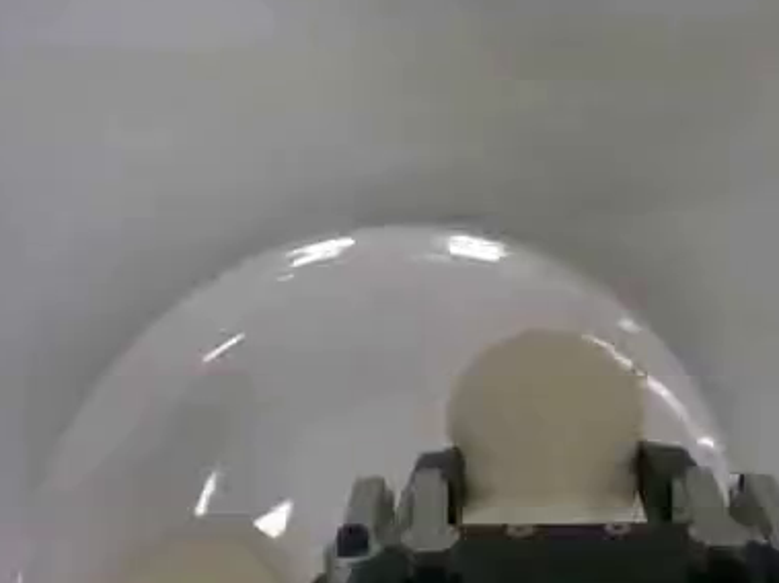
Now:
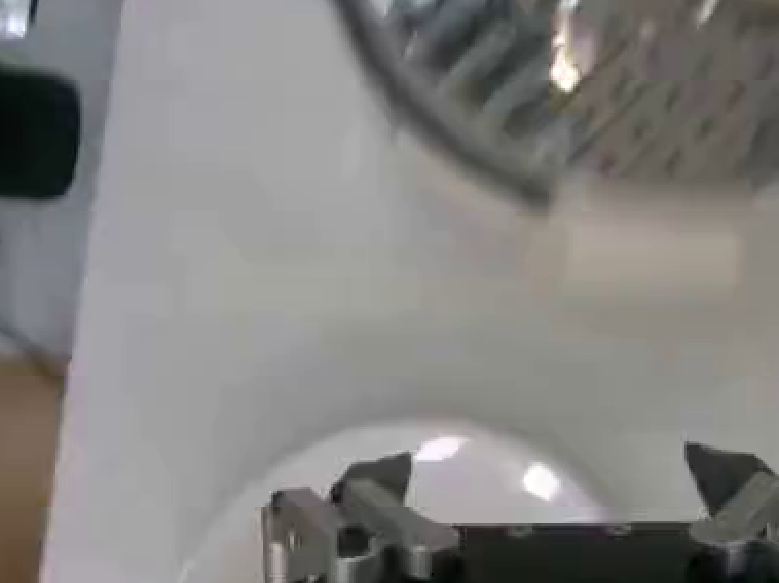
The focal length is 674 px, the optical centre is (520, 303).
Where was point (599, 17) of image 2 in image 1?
out of view
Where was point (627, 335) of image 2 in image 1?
[619, 82]
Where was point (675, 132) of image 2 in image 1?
out of view
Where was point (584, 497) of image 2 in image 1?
[608, 306]
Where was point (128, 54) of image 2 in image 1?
out of view
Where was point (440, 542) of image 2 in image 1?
on the gripper
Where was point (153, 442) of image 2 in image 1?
out of view
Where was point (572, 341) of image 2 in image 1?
[544, 104]
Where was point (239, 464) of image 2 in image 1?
[100, 364]
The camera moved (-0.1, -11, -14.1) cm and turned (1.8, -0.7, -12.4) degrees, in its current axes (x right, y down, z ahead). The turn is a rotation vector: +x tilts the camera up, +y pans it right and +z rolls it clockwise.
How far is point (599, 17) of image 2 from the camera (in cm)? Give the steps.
In image 1: out of view, so can't triangulate
Estimated depth ≈ 33.4 cm
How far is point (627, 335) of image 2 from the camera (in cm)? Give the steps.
In image 1: (619, 82)
Lens distortion: small
With the camera's turn undone = (619, 82) rotated by (-1.8, 0.7, 12.4) degrees = (669, 132)
Disparity in y = 132 − 335 = -203 px
Pixels from centre = 132 − 303 = -171 px
Depth = (focal length × move down − pixels from centre × move ahead) ÷ disparity = (674 × (-11) − (-171) × (-14.1)) ÷ (-203) = (-7414 − 2411.1) ÷ (-203) = -9825.1 ÷ (-203) = 48.4 cm
